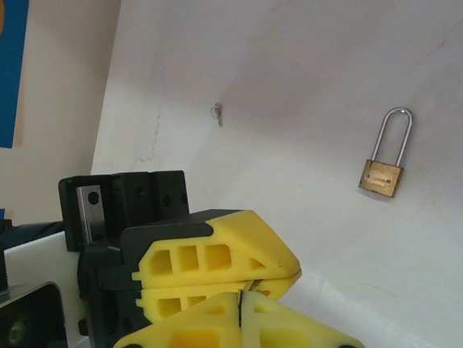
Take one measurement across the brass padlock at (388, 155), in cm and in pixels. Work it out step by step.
True span ≈ 7.3 cm
Edges: (376, 192), (404, 108)
Span in the image = sqrt((404 - 376)^2 + (192 - 108)^2) = 89 px
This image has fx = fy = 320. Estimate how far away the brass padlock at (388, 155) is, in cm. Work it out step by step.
Depth = focal length * true span / span in the image = 320 * 7.3 / 89 = 26.2 cm
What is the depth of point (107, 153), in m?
0.61
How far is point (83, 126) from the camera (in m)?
0.66
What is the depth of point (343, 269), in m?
0.30
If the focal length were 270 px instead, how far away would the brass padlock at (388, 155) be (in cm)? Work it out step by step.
Depth = focal length * true span / span in the image = 270 * 7.3 / 89 = 22.1 cm
